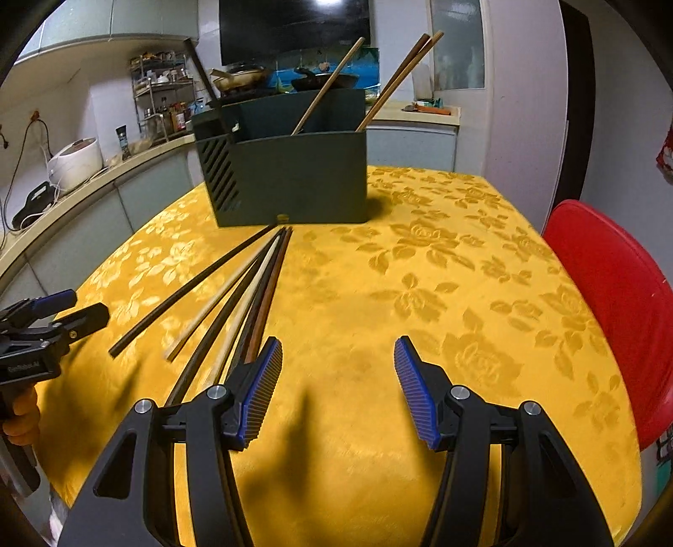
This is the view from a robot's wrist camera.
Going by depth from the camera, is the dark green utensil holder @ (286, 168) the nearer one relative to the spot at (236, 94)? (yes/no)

yes

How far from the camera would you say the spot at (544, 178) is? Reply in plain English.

0.608 m or so.

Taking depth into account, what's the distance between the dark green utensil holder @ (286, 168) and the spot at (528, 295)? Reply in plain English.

About 0.289 m apart.

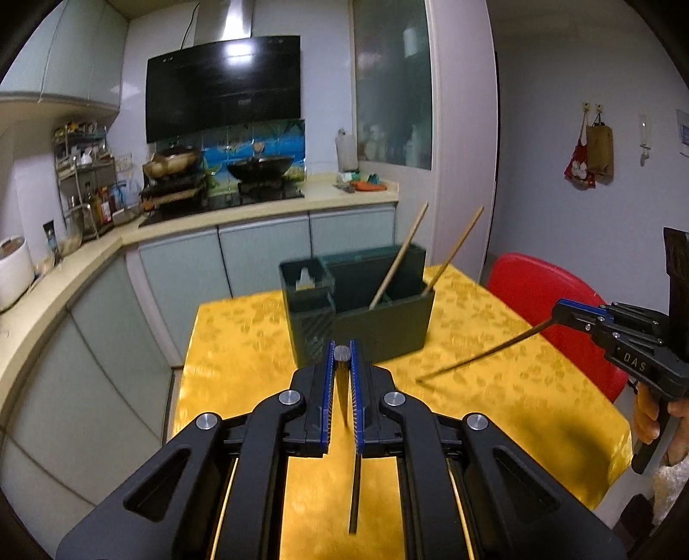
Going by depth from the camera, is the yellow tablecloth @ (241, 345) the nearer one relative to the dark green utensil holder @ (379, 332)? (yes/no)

no

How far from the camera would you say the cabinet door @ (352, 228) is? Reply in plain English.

1.099 m or so.

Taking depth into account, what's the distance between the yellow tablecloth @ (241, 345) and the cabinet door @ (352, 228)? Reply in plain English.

About 0.773 m apart.

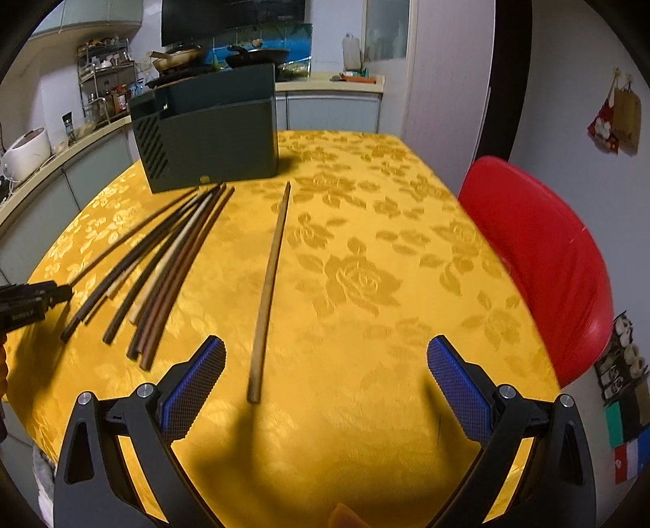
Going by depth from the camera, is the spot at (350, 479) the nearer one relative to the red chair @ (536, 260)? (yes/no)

yes

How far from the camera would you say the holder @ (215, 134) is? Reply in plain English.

0.271 m or so.

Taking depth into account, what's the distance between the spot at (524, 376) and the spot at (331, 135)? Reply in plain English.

About 0.540 m apart.

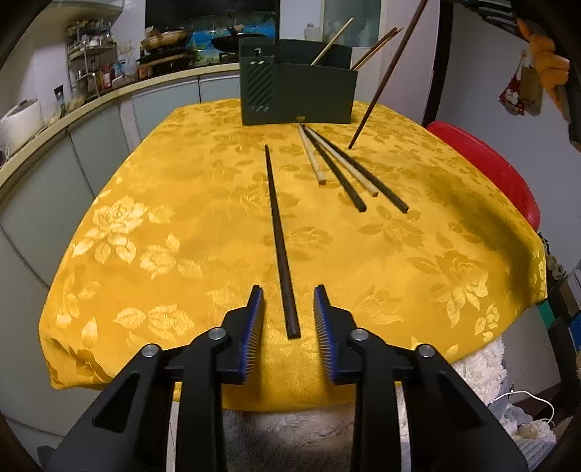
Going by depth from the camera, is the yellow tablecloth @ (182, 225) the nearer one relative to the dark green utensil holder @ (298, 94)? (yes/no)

yes

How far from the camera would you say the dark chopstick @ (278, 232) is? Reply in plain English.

0.169 m or so.

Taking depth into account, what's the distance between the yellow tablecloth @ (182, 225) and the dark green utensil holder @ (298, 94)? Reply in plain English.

About 0.303 m apart.

